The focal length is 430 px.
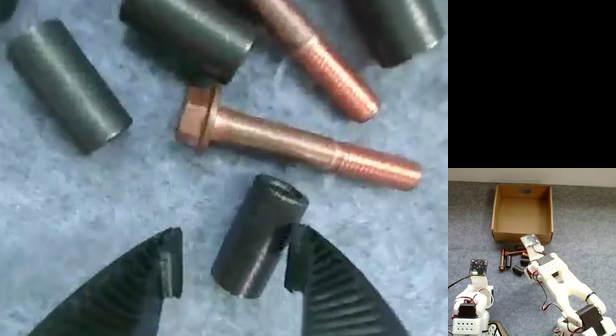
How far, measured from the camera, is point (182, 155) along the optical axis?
0.133 m

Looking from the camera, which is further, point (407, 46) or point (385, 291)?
point (385, 291)

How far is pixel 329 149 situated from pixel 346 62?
2.5 cm

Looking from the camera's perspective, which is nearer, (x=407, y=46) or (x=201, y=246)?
(x=407, y=46)

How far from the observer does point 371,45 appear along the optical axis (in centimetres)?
11.4

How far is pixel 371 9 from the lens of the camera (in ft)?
0.350

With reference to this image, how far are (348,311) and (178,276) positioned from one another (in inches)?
1.80

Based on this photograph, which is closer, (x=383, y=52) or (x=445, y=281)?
(x=383, y=52)

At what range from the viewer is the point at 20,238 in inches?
5.61

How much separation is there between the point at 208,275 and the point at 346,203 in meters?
0.051

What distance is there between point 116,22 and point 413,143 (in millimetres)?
96

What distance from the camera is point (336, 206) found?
0.446 ft

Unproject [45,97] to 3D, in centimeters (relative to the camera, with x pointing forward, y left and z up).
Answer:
(12.0, 5.0, 2.0)

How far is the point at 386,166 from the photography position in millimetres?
125

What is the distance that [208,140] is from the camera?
0.118 m

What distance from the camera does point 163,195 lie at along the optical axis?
136mm

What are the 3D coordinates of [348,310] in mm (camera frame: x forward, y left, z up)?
(92, -26, -30)

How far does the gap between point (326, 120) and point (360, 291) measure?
0.052 meters

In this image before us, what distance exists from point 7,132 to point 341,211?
4.23 inches

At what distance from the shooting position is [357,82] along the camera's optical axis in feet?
0.393

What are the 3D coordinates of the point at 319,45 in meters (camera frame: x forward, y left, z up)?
(0.115, -0.026, 0.033)
